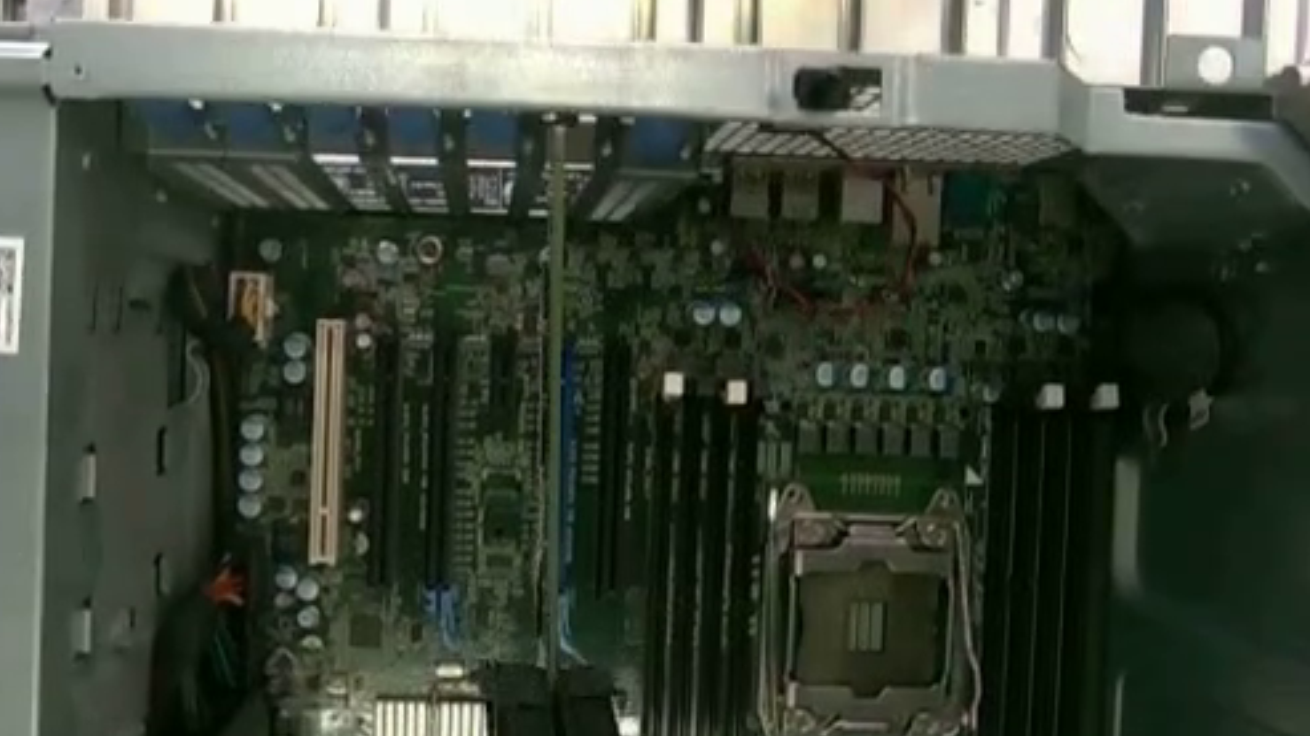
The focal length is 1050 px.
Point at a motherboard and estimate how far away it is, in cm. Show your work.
Pixel: (753, 453)
Endpoints: (229, 478), (1087, 512)
Size in the image = √((1087 - 229)² + (512 - 478)²) = 859 px
Physical size ≈ 31.2 cm
Depth = focal length × physical size / size in the image = 1050 × 31.2 / 859 = 38.1 cm
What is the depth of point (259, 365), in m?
0.376
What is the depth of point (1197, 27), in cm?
40.3
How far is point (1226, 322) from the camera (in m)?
0.329
